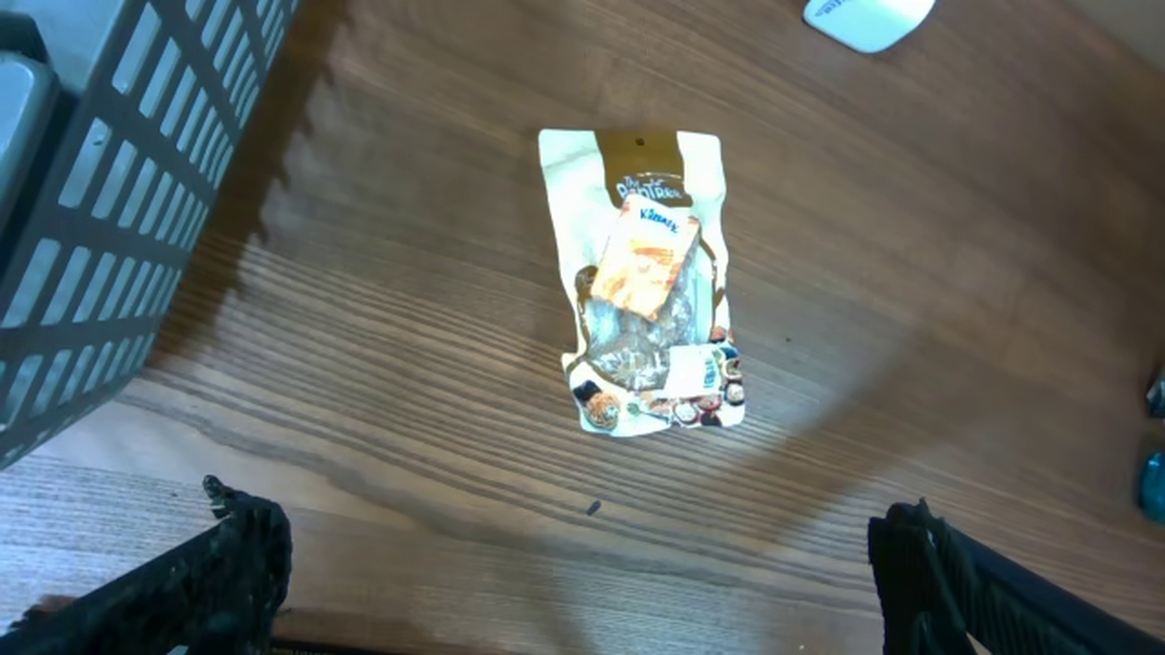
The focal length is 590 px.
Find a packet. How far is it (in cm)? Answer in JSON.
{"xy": [632, 181], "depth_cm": 42.5}
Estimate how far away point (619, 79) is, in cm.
44.7
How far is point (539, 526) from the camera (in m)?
0.43
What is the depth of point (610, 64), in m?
0.45
